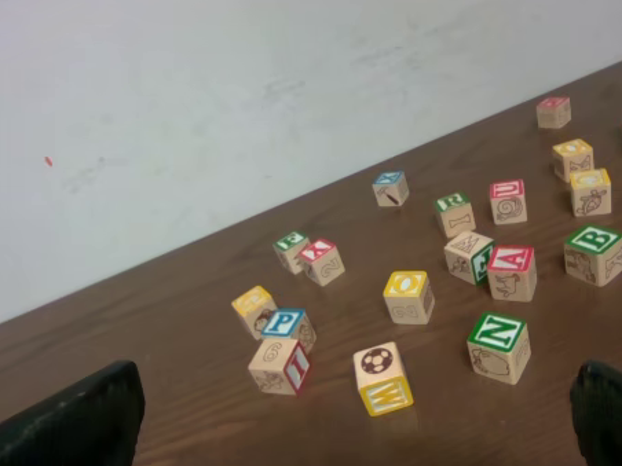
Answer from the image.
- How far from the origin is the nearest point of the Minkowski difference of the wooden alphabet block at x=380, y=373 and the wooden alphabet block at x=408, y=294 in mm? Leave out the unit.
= 49
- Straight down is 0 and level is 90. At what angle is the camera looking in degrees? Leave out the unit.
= 62
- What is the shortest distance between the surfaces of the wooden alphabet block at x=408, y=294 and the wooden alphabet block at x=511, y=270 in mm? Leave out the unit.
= 44
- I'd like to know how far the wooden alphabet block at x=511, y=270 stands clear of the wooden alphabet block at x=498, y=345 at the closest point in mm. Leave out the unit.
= 44
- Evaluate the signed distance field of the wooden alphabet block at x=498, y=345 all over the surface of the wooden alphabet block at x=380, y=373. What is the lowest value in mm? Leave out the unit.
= 42
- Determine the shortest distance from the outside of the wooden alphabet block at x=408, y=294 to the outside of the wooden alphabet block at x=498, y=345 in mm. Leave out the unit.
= 56
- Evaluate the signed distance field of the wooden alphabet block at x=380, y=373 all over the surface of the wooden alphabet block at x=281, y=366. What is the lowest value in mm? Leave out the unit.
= 52
